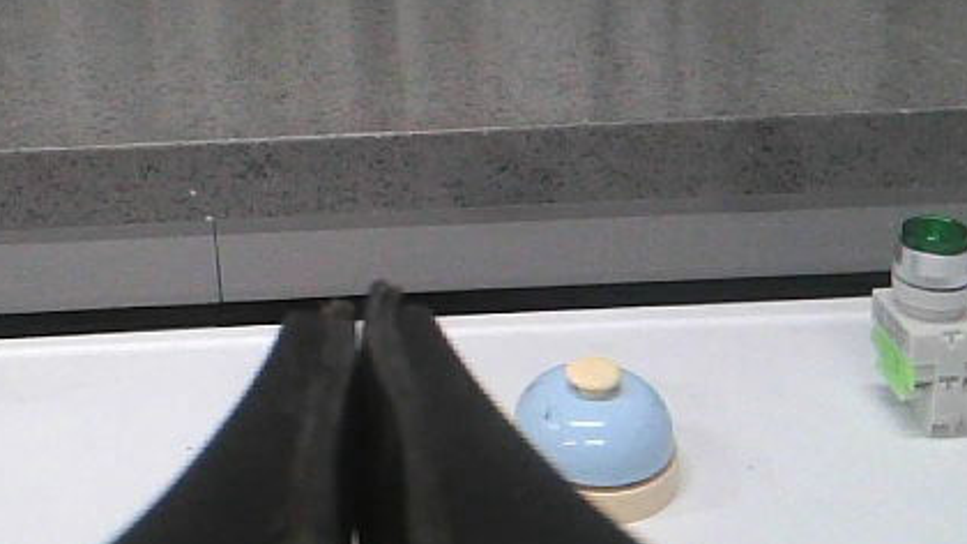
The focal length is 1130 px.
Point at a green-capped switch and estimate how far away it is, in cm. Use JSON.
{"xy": [931, 323], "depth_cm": 43.1}
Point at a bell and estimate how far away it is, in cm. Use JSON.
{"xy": [597, 439], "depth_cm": 40.2}
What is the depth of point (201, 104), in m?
0.56
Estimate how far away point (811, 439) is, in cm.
44.5
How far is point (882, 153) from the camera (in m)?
0.52
